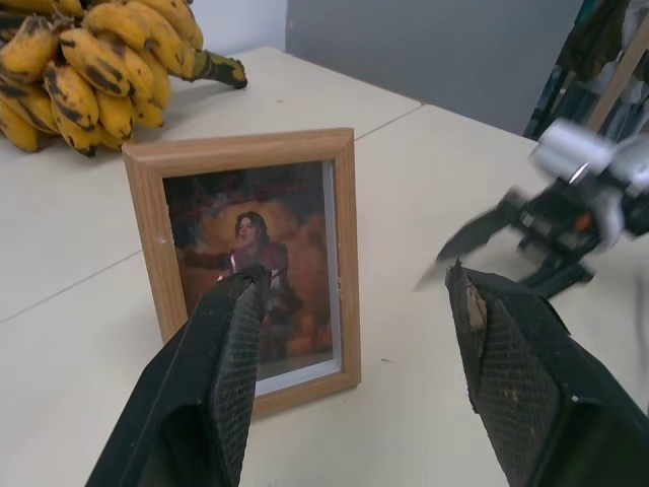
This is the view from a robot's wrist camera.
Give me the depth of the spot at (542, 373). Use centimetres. 6.2
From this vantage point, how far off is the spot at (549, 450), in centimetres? 6.2
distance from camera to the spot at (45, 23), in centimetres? 41.4
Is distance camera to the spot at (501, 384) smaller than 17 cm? yes
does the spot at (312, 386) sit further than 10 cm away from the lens yes
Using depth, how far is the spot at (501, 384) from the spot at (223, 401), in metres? 0.051
